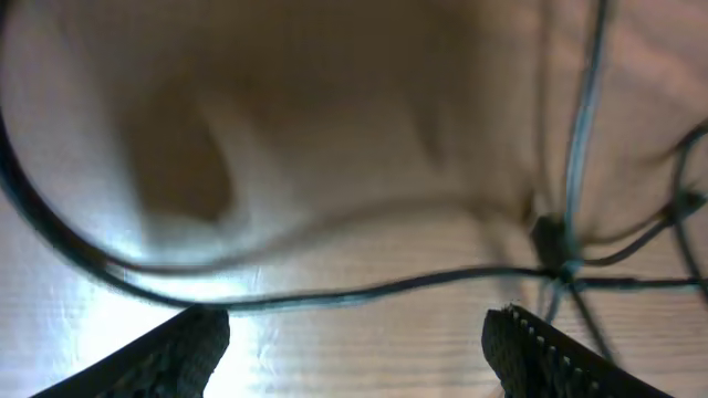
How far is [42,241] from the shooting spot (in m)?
0.103

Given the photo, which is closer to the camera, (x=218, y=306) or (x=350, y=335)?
(x=218, y=306)

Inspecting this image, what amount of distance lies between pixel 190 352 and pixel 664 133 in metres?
0.225

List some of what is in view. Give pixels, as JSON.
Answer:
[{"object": "black cable", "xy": [331, 293]}]

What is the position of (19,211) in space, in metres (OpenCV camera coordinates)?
(-0.094, 0.003, 0.099)

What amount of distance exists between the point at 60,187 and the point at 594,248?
0.226m

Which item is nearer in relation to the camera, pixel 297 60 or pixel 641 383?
pixel 641 383

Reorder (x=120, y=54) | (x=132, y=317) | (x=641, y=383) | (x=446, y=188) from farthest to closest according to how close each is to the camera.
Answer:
(x=446, y=188) → (x=132, y=317) → (x=120, y=54) → (x=641, y=383)

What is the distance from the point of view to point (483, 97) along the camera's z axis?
5.40 inches

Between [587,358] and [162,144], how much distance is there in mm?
117

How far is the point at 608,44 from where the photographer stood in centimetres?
15.0

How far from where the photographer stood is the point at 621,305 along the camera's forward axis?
209mm

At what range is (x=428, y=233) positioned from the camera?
5.80 inches

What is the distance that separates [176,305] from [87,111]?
66mm

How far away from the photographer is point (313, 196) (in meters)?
0.126

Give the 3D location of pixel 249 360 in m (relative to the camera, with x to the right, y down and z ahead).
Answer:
(-0.041, 0.062, 0.137)

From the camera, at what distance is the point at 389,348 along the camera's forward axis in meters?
0.159

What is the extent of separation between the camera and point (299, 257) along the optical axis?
0.131m
